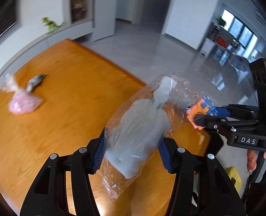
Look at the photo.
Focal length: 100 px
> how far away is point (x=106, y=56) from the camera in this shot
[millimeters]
Close to 1064 mm.
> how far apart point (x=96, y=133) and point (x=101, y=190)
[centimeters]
It's about 12.3 cm.
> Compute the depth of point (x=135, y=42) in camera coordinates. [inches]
Maybe 52.5 in.
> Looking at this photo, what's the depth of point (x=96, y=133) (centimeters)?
Depth: 20.9 cm.
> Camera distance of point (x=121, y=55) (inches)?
The camera is 43.2 in from point (x=121, y=55).
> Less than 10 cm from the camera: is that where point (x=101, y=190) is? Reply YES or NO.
NO.
